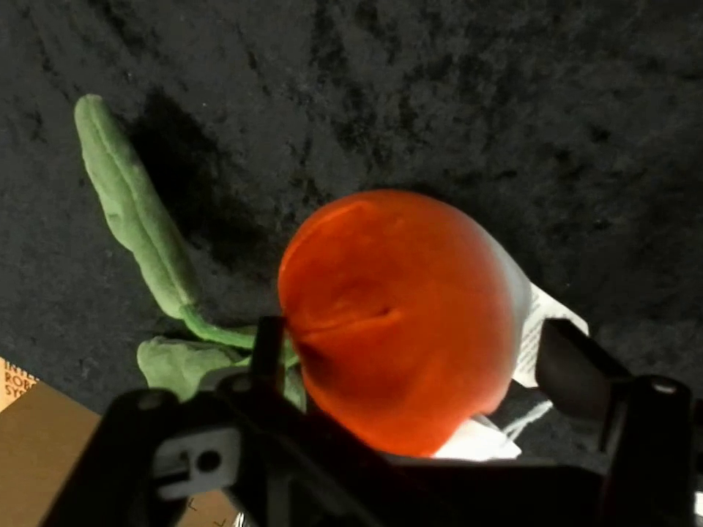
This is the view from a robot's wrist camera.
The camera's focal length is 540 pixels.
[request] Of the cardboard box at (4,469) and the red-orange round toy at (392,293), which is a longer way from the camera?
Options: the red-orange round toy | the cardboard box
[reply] the cardboard box
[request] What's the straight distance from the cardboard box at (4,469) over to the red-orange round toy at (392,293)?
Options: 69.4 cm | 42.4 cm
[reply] 69.4 cm
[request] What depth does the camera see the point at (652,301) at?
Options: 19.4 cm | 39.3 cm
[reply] 19.4 cm
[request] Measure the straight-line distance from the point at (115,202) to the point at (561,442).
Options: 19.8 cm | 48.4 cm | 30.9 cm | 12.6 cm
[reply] 19.8 cm
